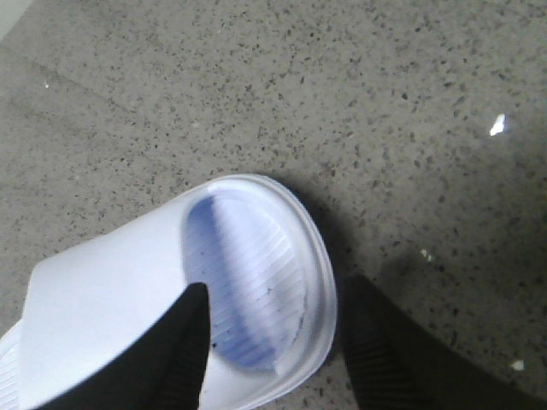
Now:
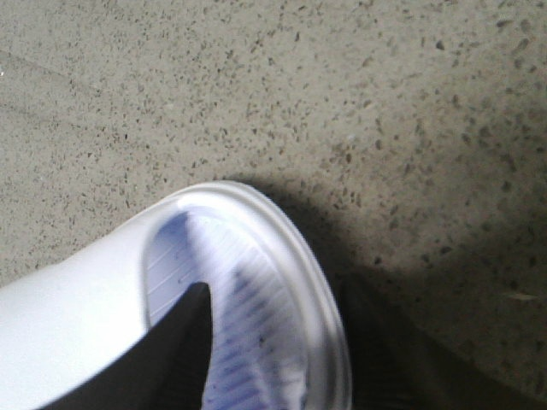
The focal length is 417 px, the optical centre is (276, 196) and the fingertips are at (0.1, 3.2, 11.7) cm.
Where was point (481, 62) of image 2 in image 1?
[431, 110]
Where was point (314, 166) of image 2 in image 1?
[307, 178]
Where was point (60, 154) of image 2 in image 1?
[95, 157]
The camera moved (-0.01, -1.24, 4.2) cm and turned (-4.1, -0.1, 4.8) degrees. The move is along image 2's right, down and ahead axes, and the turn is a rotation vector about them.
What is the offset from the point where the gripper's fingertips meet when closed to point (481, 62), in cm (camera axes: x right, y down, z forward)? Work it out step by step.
In image 1: (431, 110)
Lens distortion: small
Without the rotation = (431, 110) rotated by (4.1, 0.1, -4.8) degrees = (426, 65)
Parallax in x = 426 − 481 = -55 px
Pixels from centre = 426 − 276 = 150 px
Depth = (focal length × move right − pixels from centre × move ahead) ÷ parallax = (417 × (-0.01) − 150 × 4.2) ÷ (-55) = (-4.17 − 630) ÷ (-55) = -634.17 ÷ (-55) = 11.5 cm
Right of the camera = (x − centre x) × depth ÷ focal length = (481 − 276) × 11.5 ÷ 417 = 5.7 cm
Down from the camera = (y − centre y) × depth ÷ focal length = (62 − 196) × 11.5 ÷ 417 = -3.7 cm
Offset = (right, down, depth) − fingertips = (5.7, -3.7, 11.5) − (0.1, 3.2, 11.7) = (5.6, -6.9, -0.2) cm
Is that point where the fingertips would close? no
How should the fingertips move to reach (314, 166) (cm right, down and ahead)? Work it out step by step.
In image 1: (307, 178)
Lens distortion: small
Without the rotation = (307, 178) rotated by (4.1, 0.1, -4.8) degrees = (305, 145)
Parallax in y = 145 − 166 = -21 px
Pixels from centre = 145 − 196 = -51 px
Depth = (focal length × move down − pixels from centre × move ahead) ÷ parallax = (417 × (-1.24) − (-51) × 4.2) ÷ (-21) = (-517.08 − (-214.2)) ÷ (-21) = -302.88 ÷ (-21) = 14.4 cm
Right of the camera = (x − centre x) × depth ÷ focal length = (314 − 276) × 14.4 ÷ 417 = 1.3 cm
Down from the camera = (y − centre y) × depth ÷ focal length = (166 − 196) × 14.4 ÷ 417 = -1.0 cm
Offset = (right, down, depth) − fingertips = (1.3, -1.0, 14.4) − (0.1, 3.2, 11.7) = (1.2, -4.2, 2.7) cm
Is that point where the fingertips would close? no
